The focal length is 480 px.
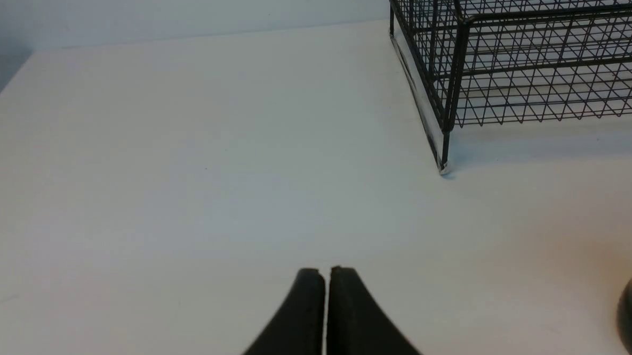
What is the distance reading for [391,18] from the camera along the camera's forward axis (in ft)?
1.670

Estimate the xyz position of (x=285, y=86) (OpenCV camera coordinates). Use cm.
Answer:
(-2.9, -8.6, 45.6)

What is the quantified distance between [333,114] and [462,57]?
15.0 centimetres

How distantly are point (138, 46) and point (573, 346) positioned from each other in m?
0.498

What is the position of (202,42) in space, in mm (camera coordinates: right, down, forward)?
(-126, -151, 539)

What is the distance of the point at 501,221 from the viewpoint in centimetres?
31.3

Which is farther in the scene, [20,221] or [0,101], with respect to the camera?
[0,101]

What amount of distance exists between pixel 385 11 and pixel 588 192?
0.318m

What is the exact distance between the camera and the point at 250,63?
1.626ft

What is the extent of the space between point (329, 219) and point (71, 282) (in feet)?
0.534

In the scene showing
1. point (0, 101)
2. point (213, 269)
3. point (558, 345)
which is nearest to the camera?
point (558, 345)

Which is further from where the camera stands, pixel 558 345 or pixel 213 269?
pixel 213 269

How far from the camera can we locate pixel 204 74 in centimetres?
48.2

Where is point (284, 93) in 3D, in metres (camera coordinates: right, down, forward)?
(-0.030, -0.078, 0.446)

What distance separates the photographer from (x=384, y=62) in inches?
19.07

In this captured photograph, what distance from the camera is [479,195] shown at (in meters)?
0.332

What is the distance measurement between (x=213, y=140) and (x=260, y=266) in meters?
0.143

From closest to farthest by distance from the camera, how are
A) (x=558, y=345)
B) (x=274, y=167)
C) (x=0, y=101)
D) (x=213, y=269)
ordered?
(x=558, y=345) < (x=213, y=269) < (x=274, y=167) < (x=0, y=101)

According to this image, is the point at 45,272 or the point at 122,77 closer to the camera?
the point at 45,272

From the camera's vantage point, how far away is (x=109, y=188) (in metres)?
0.357

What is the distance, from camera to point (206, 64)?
498 millimetres

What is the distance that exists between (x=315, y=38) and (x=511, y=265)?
344mm

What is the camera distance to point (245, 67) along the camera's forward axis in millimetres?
490
